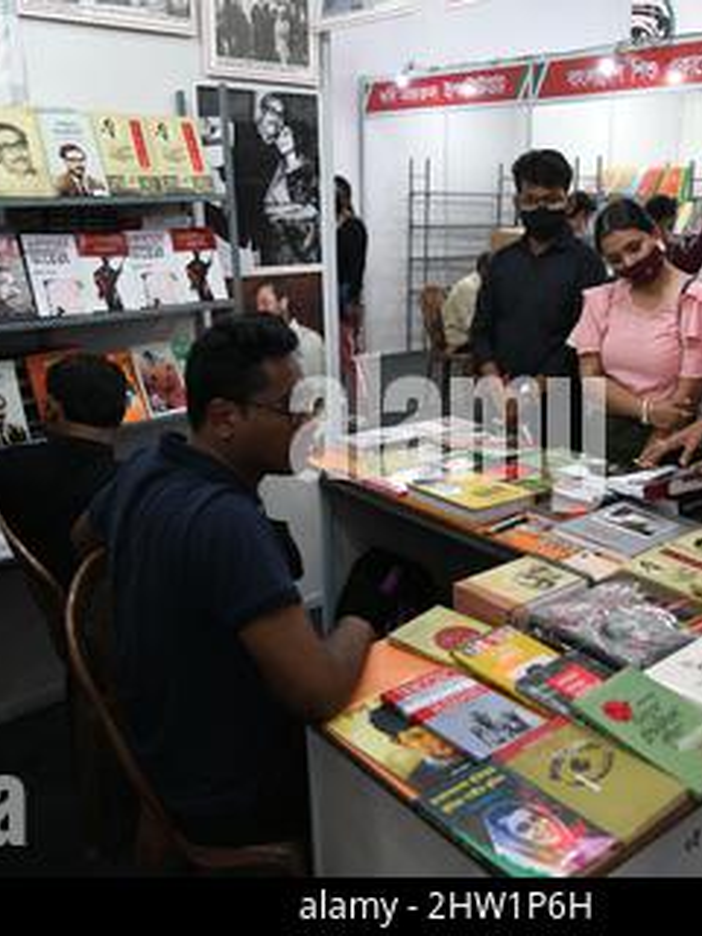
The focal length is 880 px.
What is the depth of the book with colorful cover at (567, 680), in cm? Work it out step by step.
Edges: (515, 690), (608, 673)
Actual size ≈ 16.2 cm
Apparent size = √((608 − 515)² + (690 − 673)²) = 95 px
Distance from the camera = focal length × actual size / apparent size = 880 × 16.2 / 95 = 150.1 cm
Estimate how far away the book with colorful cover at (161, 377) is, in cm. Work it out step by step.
Edges: (158, 342), (158, 413)
Actual size ≈ 25.5 cm
Apparent size = 413 − 342 = 71 px
Distance from the camera = focal length × actual size / apparent size = 880 × 25.5 / 71 = 316.1 cm
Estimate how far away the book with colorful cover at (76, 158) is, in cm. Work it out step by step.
Edges: (62, 109), (81, 196)
Actual size ≈ 27.9 cm
Apparent size = √((81 − 62)² + (196 − 109)²) = 89 px
Distance from the camera = focal length × actual size / apparent size = 880 × 27.9 / 89 = 275.9 cm
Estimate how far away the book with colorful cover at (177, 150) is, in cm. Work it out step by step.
Edges: (168, 116), (186, 190)
Actual size ≈ 25.8 cm
Apparent size = √((186 − 168)² + (190 − 116)²) = 76 px
Distance from the camera = focal length × actual size / apparent size = 880 × 25.8 / 76 = 298.7 cm
